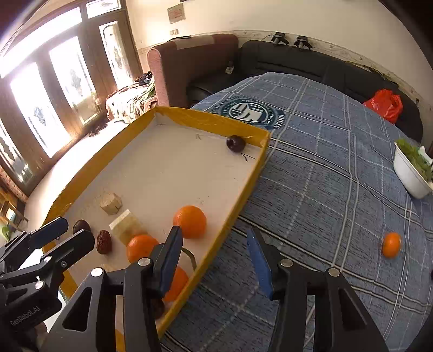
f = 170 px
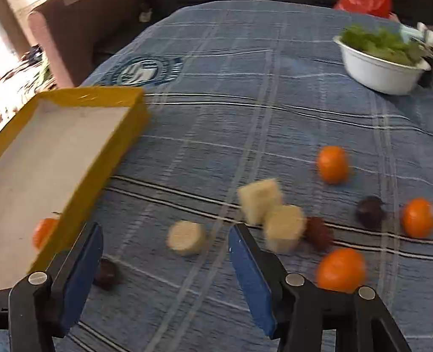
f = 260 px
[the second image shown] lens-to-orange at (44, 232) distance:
202 millimeters
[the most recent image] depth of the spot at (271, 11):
542 millimeters
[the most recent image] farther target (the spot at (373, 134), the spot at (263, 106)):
The spot at (263, 106)
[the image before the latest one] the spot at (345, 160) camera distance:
226 millimeters
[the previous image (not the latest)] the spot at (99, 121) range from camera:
2262 millimeters
